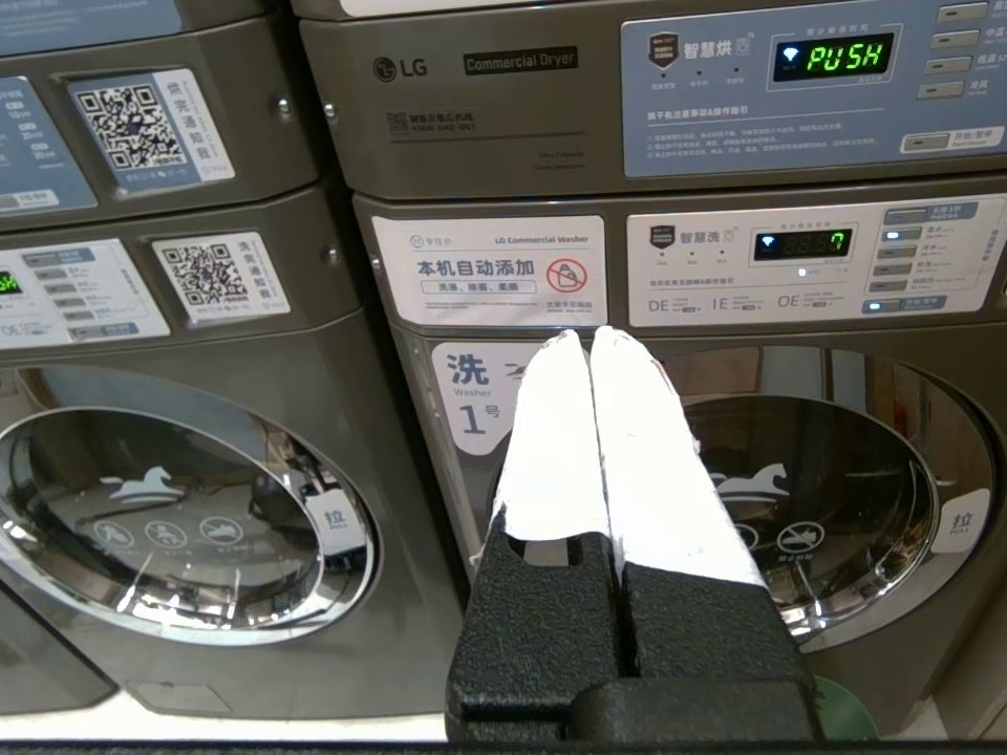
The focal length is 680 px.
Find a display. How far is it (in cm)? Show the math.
Pixel: (843, 56)
Endpoints: (774, 63), (891, 52)
Span in the image = √((891 − 774)² + (63 − 52)²) = 118 px
Physical span ≈ 7.0 cm
Distance = focal length × physical span / span in the image = 680 × 7.0 / 118 = 40.3 cm
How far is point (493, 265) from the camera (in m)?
0.552
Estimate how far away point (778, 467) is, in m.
0.697
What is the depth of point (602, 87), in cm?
44.6
